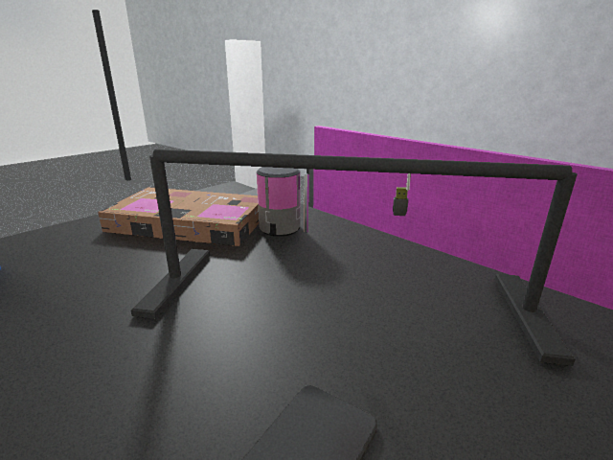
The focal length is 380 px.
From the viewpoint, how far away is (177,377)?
36.0cm

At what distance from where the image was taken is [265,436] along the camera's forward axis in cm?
29.4

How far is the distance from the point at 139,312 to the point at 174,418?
0.523 ft

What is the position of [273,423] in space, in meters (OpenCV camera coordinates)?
(-0.027, 0.156, 0.305)

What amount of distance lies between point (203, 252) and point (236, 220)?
0.079m

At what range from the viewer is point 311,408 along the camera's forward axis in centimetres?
31.7

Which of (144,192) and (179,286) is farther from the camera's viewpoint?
(144,192)

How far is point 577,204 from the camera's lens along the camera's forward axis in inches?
28.22

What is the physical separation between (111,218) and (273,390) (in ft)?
1.519

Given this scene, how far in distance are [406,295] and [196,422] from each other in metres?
0.290

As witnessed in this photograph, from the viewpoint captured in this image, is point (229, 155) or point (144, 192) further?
point (144, 192)

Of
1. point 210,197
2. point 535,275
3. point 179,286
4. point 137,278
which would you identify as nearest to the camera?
point 535,275

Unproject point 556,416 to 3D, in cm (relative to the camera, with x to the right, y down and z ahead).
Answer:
(21.2, 15.8, 32.1)

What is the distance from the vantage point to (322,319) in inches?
17.36

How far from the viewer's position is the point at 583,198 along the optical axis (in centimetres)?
70.7

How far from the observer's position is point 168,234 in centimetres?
47.6

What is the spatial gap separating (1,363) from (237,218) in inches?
13.77

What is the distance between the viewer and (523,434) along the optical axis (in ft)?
1.000

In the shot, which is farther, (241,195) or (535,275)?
(241,195)

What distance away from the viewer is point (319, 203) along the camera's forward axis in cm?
120.6

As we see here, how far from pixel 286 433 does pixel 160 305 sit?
0.756 ft

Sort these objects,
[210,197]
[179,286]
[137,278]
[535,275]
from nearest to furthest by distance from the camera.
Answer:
[535,275], [179,286], [137,278], [210,197]

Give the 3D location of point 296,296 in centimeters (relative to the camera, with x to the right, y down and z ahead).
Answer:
(-1.3, 8.5, 48.4)
